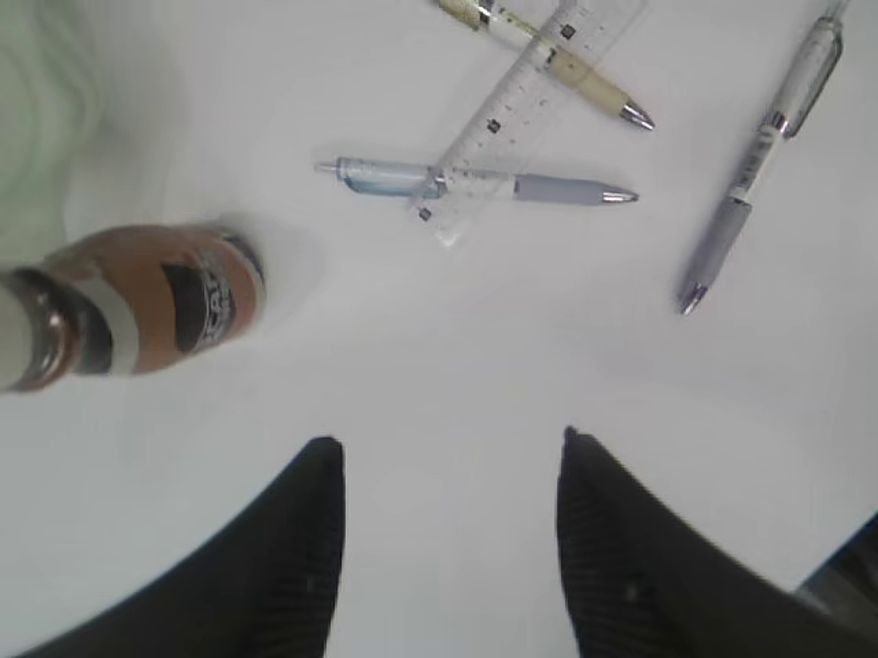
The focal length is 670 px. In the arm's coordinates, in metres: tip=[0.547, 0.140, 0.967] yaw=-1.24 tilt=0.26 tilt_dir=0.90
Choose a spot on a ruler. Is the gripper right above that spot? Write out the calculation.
Ruler: pixel (498, 140)
Spot straight below the gripper: (509, 309)
Offset right in the picture ~ -0.007 m
Offset up in the picture ~ 0.078 m
Picture right, in the arm's axes = (cos(yaw), sin(yaw)) = (cos(-1.24), sin(-1.24)) = (0.325, -0.946)
Picture up, in the arm's axes = (-sin(yaw), cos(yaw)) = (0.946, 0.325)
Move = offset right * picture right + offset up * picture up = -0.007 * (0.325, -0.946) + 0.078 * (0.946, 0.325) = (0.072, 0.032) m
Target = tip + move = (0.547, 0.140) + (0.072, 0.032) = (0.619, 0.172) m
Distance to move = sqrt(0.072**2 + 0.032**2) = 0.079 m
Lined up (within 0.02 m)? 0.079 >= 0.02, so no
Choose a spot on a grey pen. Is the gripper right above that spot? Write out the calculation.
Grey pen: pixel (821, 48)
Spot straight below the gripper: (509, 309)
Offset right in the picture ~ 0.129 m
Offset up in the picture ~ 0.115 m
Picture right, in the arm's axes = (cos(yaw), sin(yaw)) = (cos(-1.24), sin(-1.24)) = (0.325, -0.946)
Picture up, in the arm's axes = (-sin(yaw), cos(yaw)) = (0.946, 0.325)
Move = offset right * picture right + offset up * picture up = 0.129 * (0.325, -0.946) + 0.115 * (0.946, 0.325) = (0.151, -0.085) m
Target = tip + move = (0.547, 0.140) + (0.151, -0.085) = (0.698, 0.055) m
Distance to move = sqrt(0.151**2 + (-0.085)**2) = 0.173 m
Lined up (within 0.02 m)? 0.173 >= 0.02, so no
